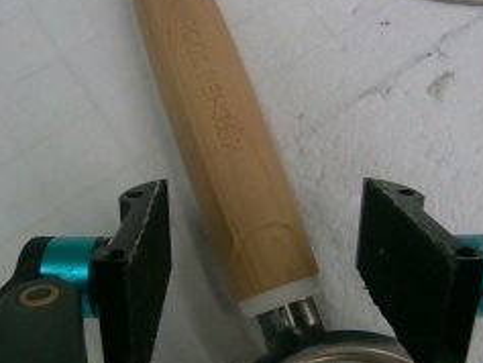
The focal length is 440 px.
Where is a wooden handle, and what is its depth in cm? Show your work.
Pixel: (227, 149)
Edge pixels: (175, 133), (255, 103)
Size in the image = √((255 − 175)² + (133 − 103)²) = 85 px
True size ≈ 2.2 cm
Distance = focal length × true size / size in the image = 440 × 2.2 / 85 = 11.4 cm
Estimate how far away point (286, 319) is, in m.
0.10
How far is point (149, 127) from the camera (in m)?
0.12
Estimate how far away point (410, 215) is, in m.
0.07
